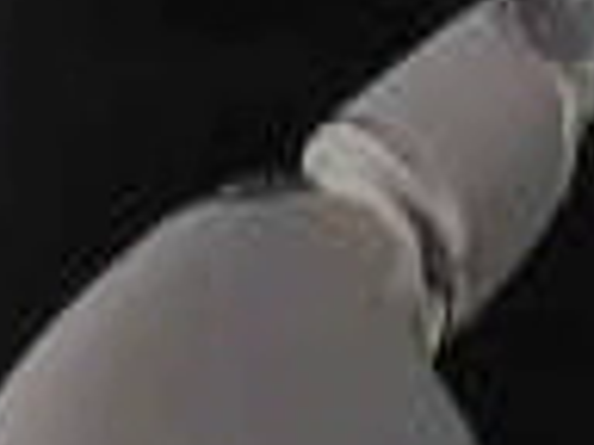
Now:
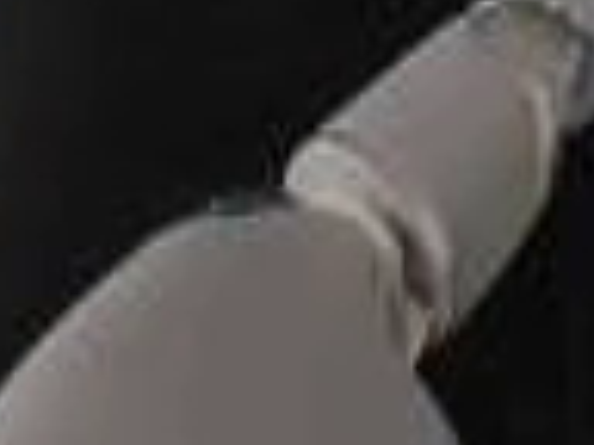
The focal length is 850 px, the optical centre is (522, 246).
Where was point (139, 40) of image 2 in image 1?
out of view
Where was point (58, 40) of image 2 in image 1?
out of view
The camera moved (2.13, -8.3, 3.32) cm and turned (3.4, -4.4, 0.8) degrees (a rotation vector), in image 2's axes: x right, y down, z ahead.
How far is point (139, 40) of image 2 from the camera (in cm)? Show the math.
In image 1: out of view, so can't triangulate
Depth by eye ≈ 113.2 cm
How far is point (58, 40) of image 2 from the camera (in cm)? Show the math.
In image 1: out of view, so can't triangulate
Depth by eye ≈ 120.8 cm
